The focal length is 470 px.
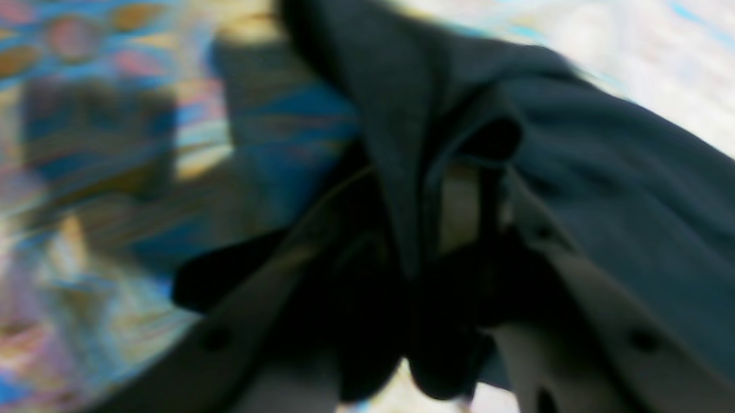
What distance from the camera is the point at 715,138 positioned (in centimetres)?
22.5

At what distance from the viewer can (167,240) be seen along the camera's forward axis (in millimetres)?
203

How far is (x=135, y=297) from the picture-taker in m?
0.206

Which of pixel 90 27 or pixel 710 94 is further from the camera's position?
pixel 710 94

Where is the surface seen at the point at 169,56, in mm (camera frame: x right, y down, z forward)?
(-73, -57, 189)

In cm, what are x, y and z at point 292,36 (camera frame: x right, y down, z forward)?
(-2.8, -6.7, 19.0)

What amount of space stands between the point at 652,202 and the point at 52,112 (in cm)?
26.0

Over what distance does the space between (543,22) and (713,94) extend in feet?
0.357

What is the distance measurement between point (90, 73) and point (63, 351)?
10.9cm

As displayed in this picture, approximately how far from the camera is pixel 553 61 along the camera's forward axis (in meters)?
0.203

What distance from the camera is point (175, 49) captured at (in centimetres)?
18.9

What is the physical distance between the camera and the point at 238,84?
0.636 ft

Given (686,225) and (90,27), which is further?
(686,225)

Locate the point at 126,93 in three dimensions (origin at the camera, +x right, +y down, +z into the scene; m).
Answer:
(-0.088, -0.043, 0.190)

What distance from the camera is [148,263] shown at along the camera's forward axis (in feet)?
0.669

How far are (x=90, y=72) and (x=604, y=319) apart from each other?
0.636ft

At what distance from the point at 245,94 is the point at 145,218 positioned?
6.2cm

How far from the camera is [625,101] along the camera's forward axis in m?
0.211

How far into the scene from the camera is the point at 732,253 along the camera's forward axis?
23.2cm

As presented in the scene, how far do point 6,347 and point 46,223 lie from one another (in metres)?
0.051
